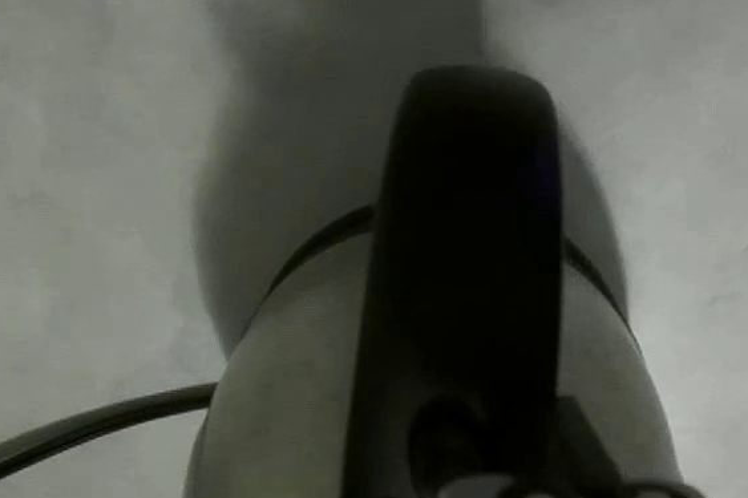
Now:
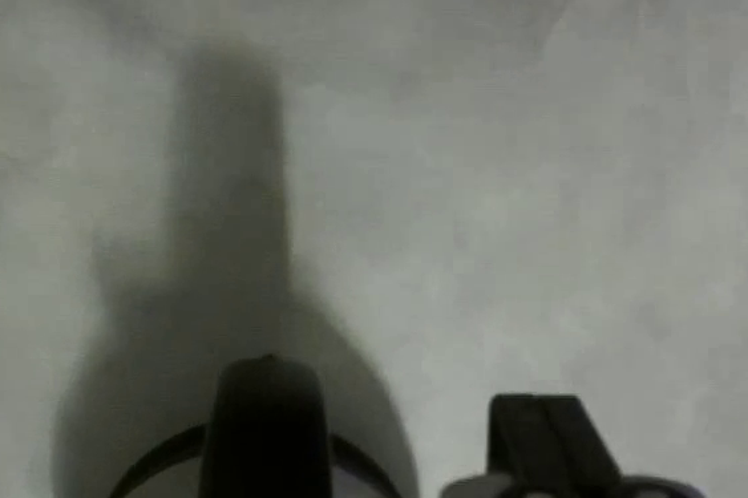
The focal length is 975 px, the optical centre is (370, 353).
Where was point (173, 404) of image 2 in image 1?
[319, 200]
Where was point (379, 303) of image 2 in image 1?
[553, 56]
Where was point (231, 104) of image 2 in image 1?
out of view
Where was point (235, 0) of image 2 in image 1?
out of view
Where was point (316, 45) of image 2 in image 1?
out of view
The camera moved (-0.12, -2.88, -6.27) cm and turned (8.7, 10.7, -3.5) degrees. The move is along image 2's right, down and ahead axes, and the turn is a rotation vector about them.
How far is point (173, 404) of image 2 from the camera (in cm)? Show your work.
Same point in image 1: (319, 200)
Lens distortion: small
Without the rotation = (319, 200) rotated by (-8.7, -10.7, 3.5) degrees = (139, 339)
Disparity in y = 339 − 404 = -65 px
Pixels from centre = 339 − 353 = -14 px
Depth = (focal length × move down − pixels from centre × move ahead) / disparity = (975 × (-2.88) − (-14) × (-6.27)) / (-65) = (-2808 − 87.78) / (-65) = -2895.78 / (-65) = 44.6 cm
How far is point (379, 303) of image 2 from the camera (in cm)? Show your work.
Same point in image 1: (553, 56)
Lens distortion: small
Without the rotation = (553, 56) rotated by (-8.7, -10.7, 3.5) degrees = (378, 222)
Disparity in y = 222 − 303 = -81 px
Pixels from centre = 222 − 353 = -131 px
Depth = (focal length × move down − pixels from centre × move ahead) / disparity = (975 × (-2.88) − (-131) × (-6.27)) / (-81) = (-2808 − 821.37) / (-81) = -3629.37 / (-81) = 44.8 cm
